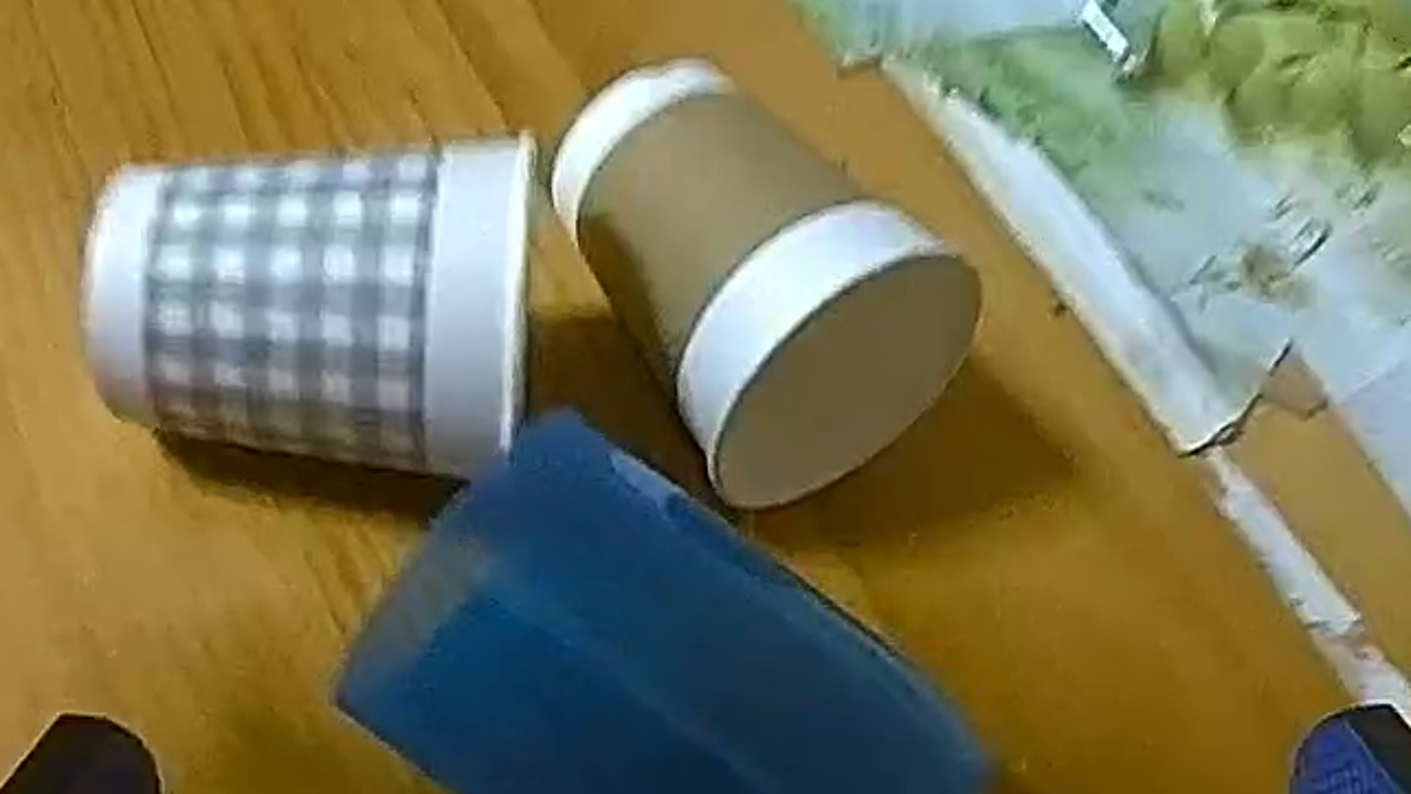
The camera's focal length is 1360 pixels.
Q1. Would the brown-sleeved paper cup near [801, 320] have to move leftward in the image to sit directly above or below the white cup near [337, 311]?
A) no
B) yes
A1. B)

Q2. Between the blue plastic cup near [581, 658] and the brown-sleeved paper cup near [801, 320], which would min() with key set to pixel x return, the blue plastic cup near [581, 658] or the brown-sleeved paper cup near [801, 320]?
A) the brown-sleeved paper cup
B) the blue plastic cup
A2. B)

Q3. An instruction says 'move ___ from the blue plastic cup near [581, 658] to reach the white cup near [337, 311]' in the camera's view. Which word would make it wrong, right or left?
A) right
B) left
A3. A)

